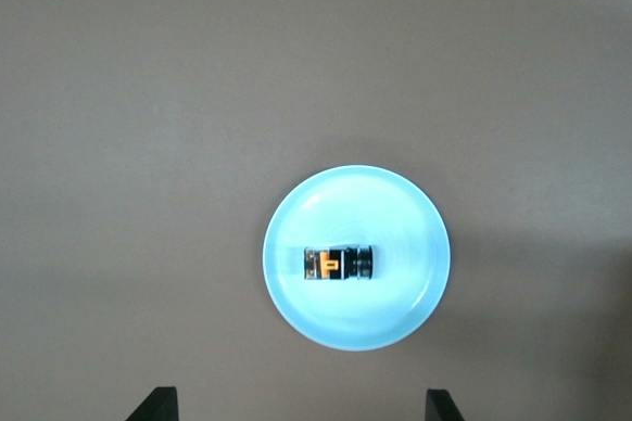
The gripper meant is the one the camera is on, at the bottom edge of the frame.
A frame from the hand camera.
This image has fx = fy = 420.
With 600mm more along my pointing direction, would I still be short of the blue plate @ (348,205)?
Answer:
no
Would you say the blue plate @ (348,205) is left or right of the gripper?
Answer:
right
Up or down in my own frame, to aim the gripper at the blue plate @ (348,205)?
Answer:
up
